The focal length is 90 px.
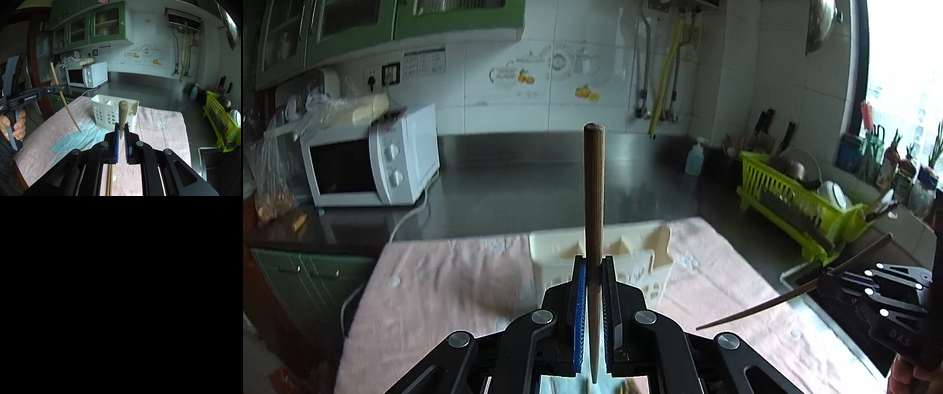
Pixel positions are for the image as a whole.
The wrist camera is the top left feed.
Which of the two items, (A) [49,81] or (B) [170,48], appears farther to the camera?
(A) [49,81]

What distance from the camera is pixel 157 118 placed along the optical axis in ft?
1.609

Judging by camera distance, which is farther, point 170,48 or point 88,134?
point 170,48

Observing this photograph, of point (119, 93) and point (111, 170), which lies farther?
point (119, 93)

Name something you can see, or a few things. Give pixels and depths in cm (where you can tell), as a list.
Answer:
- green dish rack (220,122)
- cream utensil holder (111,114): 37.0 cm
- white microwave (89,75): 86.0 cm

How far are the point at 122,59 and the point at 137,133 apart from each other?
0.918 m

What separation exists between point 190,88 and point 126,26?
0.970 metres

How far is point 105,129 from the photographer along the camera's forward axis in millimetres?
425

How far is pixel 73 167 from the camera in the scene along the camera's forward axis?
4.5cm

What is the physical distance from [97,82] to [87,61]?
1.058ft

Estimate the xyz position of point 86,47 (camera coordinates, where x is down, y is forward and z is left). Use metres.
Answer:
(-0.781, 1.100, 0.485)

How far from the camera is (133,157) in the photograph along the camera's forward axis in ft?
0.204

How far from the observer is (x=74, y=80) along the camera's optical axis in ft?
3.243

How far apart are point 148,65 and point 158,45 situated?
26.8 centimetres

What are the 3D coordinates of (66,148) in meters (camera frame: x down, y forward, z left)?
(0.197, 0.312, 0.232)

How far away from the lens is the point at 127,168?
257 mm

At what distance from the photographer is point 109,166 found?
265mm

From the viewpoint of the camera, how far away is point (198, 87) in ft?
2.253
